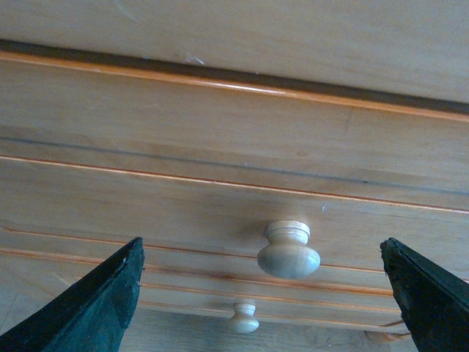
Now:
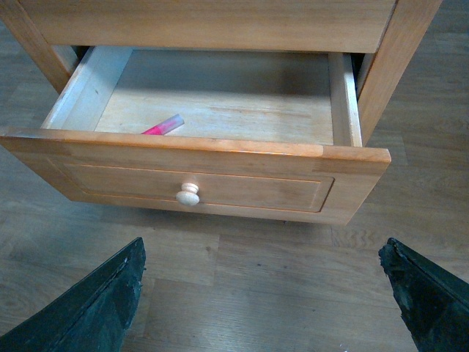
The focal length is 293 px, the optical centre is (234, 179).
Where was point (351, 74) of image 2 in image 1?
out of view
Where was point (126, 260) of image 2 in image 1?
on the gripper
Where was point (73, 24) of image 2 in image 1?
out of view
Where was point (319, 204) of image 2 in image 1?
out of view
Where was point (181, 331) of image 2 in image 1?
out of view
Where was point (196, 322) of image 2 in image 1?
out of view
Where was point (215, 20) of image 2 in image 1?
out of view
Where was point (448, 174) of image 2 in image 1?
out of view
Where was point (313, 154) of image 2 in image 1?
out of view
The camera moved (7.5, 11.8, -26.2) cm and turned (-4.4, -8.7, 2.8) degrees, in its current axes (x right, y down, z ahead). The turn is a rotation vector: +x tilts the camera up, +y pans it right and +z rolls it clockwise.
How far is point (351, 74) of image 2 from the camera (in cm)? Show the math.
In image 1: out of view, so can't triangulate
Estimated depth ~ 33.6 cm
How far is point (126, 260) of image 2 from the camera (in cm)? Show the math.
In image 1: it moves with the camera, so can't triangulate
Estimated depth ~ 8.4 cm
